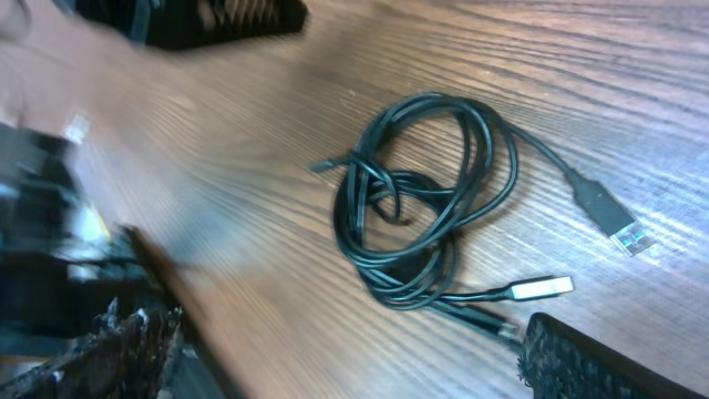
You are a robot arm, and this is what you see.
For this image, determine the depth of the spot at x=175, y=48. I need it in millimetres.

About 148 mm

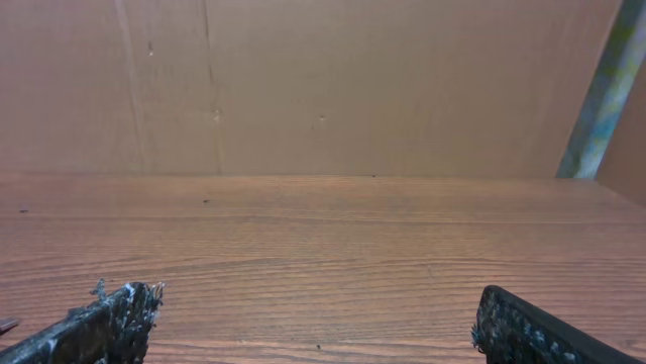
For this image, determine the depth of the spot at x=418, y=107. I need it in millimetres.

About 588 mm

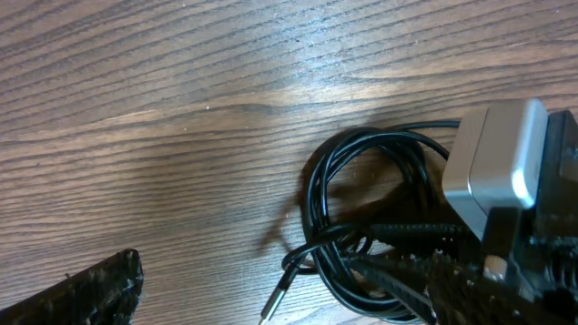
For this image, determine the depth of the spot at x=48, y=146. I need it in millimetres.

About 180 mm

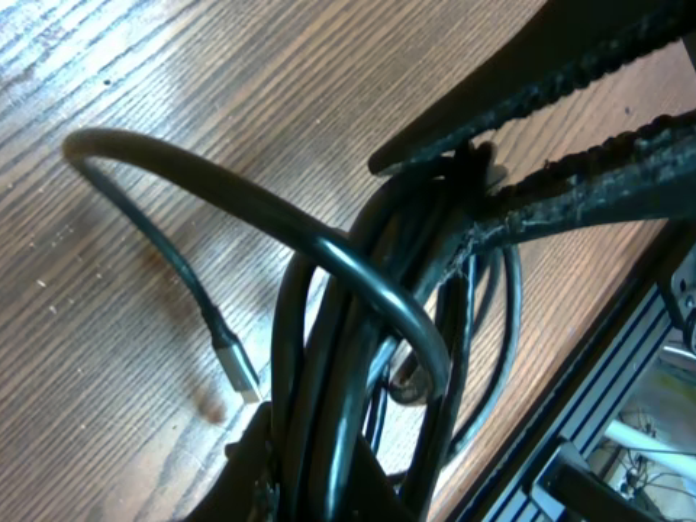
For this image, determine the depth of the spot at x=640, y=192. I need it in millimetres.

About 73 mm

